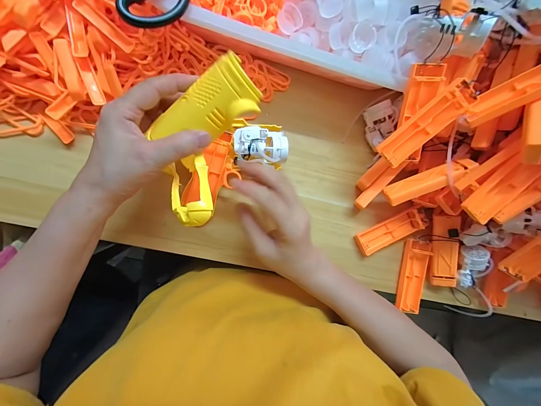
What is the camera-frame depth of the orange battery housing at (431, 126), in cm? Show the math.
Edges: (386, 159), (471, 85)
Physical size across the view ≈ 13.1 cm
Size in pixels = √((471 - 386)² + (159 - 85)²) = 113 px
Focal length ≈ 260 px
Distance from the camera = focal length · physical size / size in pixels = 260 · 13.1 / 113 = 30.1 cm
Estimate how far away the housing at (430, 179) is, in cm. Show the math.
Edges: (386, 197), (476, 163)
Physical size across the view ≈ 12.4 cm
Size in pixels = √((476 - 386)² + (197 - 163)²) = 96 px
Distance from the camera = focal length · physical size / size in pixels = 260 · 12.4 / 96 = 33.6 cm
